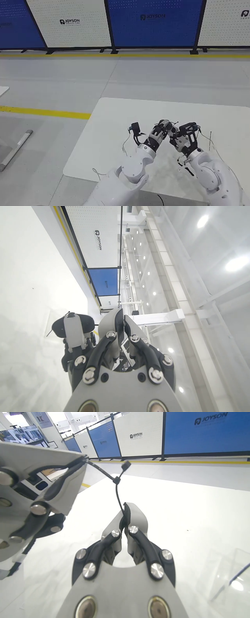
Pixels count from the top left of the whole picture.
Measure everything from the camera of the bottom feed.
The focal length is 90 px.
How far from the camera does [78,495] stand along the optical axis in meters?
0.512

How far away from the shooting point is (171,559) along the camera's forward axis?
69mm

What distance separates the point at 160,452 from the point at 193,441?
618 millimetres

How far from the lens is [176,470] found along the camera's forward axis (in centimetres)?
157.3

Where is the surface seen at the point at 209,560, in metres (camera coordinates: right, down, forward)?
(0.166, 0.101, 0.176)

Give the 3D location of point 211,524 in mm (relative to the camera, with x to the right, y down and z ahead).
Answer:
(214, 36, 222)

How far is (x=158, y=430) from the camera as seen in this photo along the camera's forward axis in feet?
5.895

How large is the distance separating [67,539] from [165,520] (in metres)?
0.330

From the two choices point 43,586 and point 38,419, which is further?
point 38,419

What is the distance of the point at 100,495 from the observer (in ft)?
1.500

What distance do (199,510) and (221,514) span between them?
4.8 centimetres

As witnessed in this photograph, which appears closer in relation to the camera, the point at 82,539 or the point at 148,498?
the point at 82,539

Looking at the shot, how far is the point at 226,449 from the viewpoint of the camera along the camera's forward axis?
4.772 ft

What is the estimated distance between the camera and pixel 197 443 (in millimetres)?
1601

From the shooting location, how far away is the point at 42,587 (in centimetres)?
20.6

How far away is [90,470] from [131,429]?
1.555 metres

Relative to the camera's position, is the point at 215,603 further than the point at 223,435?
No

